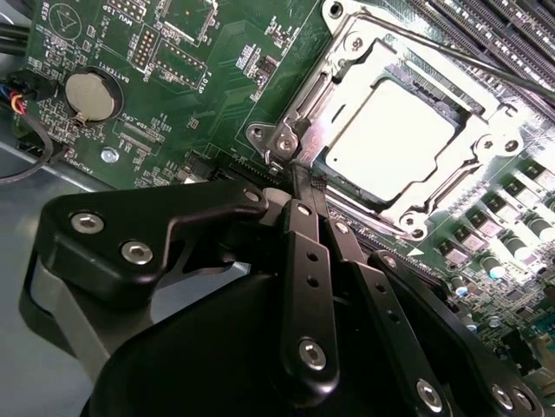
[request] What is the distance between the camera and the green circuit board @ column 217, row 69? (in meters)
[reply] 0.137
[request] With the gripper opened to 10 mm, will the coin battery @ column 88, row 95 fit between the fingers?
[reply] no
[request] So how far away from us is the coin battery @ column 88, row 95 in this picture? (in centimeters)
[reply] 13.9
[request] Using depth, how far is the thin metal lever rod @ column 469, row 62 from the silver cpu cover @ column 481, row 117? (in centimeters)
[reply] 2.2
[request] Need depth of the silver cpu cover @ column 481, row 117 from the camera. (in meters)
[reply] 0.136
